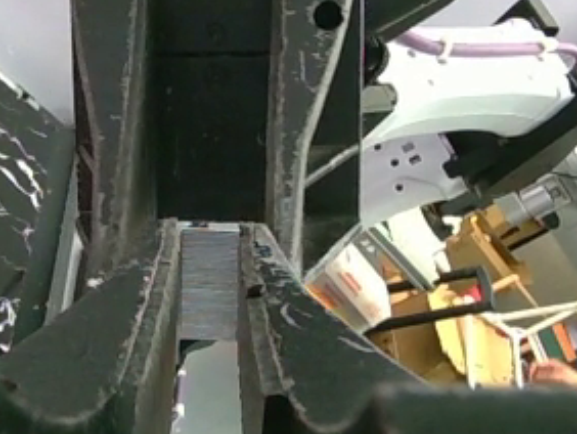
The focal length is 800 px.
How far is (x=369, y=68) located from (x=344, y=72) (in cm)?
14.1

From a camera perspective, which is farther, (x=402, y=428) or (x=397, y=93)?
(x=397, y=93)

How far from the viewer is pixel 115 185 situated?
17.5 centimetres

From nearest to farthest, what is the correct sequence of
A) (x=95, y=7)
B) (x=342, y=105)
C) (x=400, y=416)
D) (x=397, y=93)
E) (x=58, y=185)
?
(x=400, y=416), (x=95, y=7), (x=342, y=105), (x=397, y=93), (x=58, y=185)

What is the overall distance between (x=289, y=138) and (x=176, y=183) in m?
0.063

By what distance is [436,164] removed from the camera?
1.844 feet

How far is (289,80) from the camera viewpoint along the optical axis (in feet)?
0.624

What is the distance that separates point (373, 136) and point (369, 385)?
32.3cm

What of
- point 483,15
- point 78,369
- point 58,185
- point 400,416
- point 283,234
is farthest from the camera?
point 483,15

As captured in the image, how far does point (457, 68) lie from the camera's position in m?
0.441

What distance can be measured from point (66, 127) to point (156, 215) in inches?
25.22

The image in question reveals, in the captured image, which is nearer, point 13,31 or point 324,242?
point 324,242

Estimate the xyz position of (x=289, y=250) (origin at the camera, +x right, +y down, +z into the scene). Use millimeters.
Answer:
(0, 7, 170)

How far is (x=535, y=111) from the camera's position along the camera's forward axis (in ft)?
1.634

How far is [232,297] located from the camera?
0.156m

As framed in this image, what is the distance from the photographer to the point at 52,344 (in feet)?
0.286

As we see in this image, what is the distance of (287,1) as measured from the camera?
0.199 m

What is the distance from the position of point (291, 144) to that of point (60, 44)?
709 mm

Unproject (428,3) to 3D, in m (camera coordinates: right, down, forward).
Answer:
(0.053, -0.082, 0.304)

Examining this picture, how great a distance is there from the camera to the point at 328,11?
0.662 feet

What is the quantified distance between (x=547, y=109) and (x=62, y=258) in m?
0.430

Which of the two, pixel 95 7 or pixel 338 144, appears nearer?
pixel 95 7

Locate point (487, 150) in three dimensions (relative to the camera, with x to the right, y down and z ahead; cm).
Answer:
(13.3, -4.6, 54.7)
